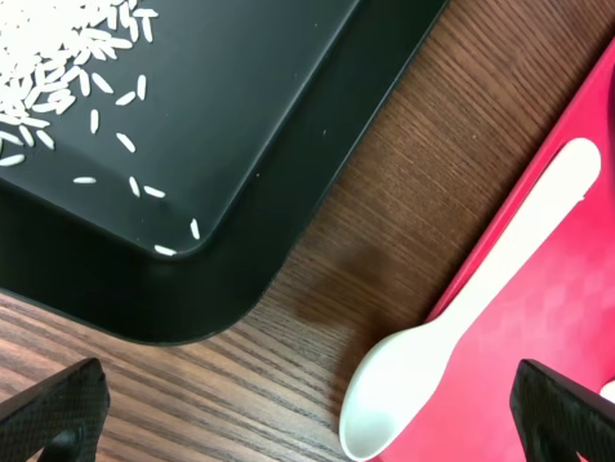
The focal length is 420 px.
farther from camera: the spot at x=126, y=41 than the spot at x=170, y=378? no
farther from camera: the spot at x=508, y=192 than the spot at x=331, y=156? yes
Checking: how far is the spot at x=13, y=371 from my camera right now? 13.5cm
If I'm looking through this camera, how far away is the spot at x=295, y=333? 16.4cm
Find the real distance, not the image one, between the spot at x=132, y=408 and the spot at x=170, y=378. 1.7cm
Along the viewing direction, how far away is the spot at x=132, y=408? 15.1cm
